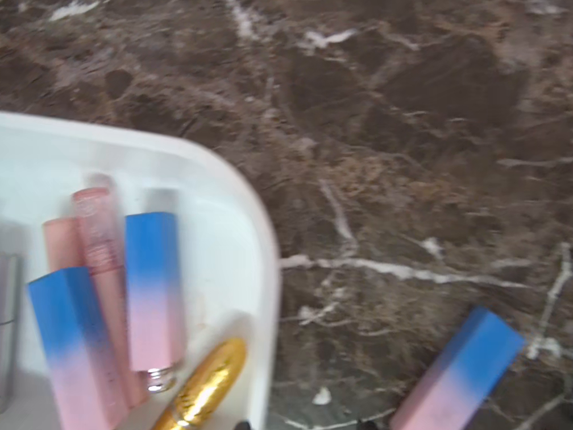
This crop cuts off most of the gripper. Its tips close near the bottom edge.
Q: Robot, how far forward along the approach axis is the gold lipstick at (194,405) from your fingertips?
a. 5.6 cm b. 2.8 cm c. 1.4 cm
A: a
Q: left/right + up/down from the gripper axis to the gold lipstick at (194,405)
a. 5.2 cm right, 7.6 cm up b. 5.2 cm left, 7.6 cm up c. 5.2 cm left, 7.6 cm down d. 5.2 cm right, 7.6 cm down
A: c
